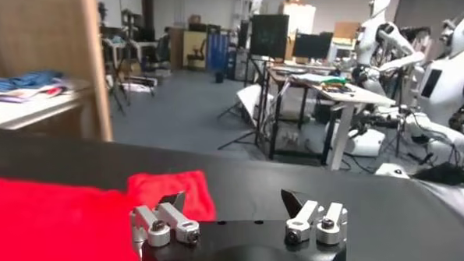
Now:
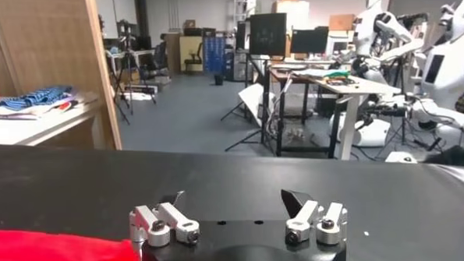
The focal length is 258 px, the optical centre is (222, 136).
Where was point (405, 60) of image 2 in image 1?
[405, 72]
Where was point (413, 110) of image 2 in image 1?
[406, 123]
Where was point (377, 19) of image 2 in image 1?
[379, 28]
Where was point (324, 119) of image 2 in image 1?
[320, 125]
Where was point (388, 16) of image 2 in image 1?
[391, 27]
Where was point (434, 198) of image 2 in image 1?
[410, 215]
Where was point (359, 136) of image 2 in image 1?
[353, 145]
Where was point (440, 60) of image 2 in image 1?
[437, 75]
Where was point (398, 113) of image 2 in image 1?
[390, 125]
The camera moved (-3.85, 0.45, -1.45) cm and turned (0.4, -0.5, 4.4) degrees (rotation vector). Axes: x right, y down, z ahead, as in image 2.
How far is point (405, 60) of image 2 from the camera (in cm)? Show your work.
In image 1: (405, 72)
Lens distortion: small
Without the rotation = (405, 72) rotated by (-0.4, 0.5, -4.4) degrees = (403, 60)
Parallax in x = 403 - 405 = -2 px, too small to triangulate
Depth: about 244.1 cm
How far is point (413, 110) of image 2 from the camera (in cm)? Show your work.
In image 1: (406, 123)
Lens distortion: small
Without the rotation = (406, 123) rotated by (-0.4, 0.5, -4.4) degrees = (408, 110)
Parallax in x = 408 - 413 = -5 px, too small to triangulate
Depth: about 126.7 cm
